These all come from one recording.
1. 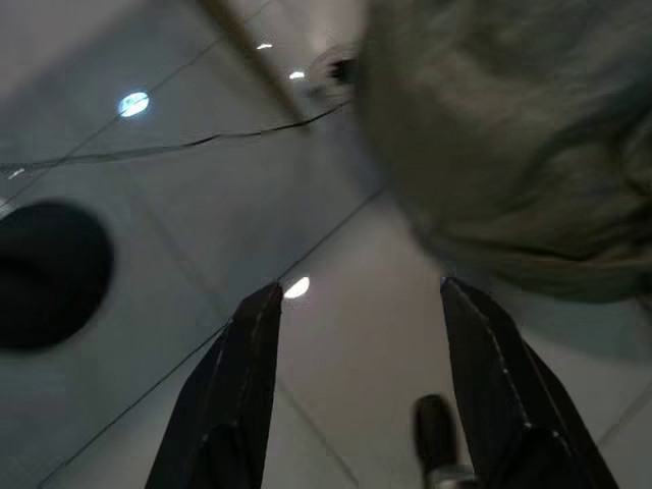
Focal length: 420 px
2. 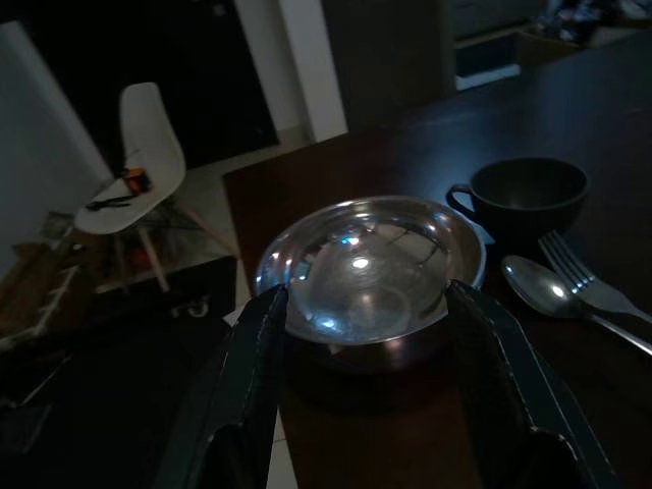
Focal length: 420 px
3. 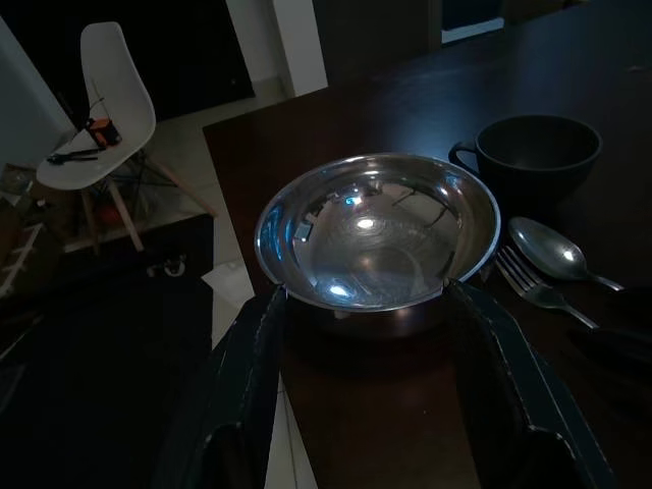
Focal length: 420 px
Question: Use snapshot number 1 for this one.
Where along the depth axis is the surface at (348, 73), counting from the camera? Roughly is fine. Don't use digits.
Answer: ninety-four centimetres

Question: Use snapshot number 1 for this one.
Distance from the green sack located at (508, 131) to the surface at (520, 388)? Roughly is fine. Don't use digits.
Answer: forty-four centimetres

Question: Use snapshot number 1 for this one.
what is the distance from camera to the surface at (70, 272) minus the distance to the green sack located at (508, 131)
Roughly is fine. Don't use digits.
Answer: forty-one centimetres

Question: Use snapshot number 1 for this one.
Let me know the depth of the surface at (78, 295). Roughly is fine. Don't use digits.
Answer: eighty-six centimetres

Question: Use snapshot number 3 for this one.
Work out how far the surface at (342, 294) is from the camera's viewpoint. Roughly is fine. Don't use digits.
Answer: thirty-two centimetres

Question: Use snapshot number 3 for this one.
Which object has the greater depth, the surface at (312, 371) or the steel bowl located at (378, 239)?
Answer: the steel bowl located at (378, 239)

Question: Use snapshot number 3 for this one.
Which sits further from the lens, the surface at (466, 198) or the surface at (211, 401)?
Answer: the surface at (466, 198)

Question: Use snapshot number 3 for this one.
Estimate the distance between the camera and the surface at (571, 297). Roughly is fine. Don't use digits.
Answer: thirty-one centimetres

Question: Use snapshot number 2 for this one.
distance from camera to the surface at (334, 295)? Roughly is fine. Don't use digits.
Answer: thirty-six centimetres

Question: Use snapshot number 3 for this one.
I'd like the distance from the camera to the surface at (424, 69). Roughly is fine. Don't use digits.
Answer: sixty-eight centimetres

